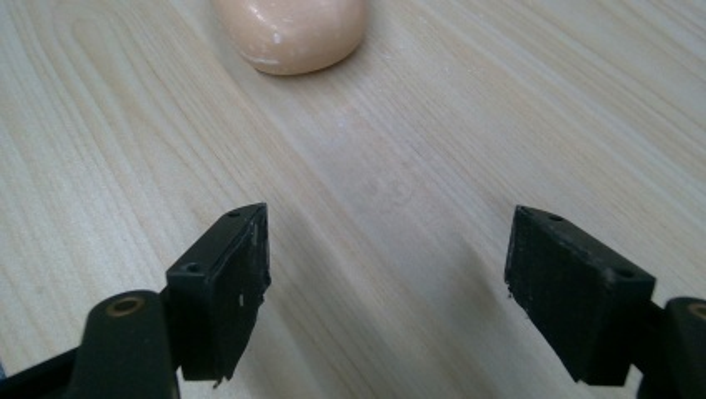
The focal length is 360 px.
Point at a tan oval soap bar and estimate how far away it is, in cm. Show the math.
Pixel: (292, 35)
Edge pixels: (230, 37), (362, 37)
Size in pixels = 362 - 230 = 132 px
Physical size: about 4.8 cm
Depth = focal length * physical size / size in pixels = 360 * 4.8 / 132 = 13.1 cm
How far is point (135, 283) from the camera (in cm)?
11.5
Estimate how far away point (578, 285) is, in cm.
6.8
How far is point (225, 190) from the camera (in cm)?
12.5
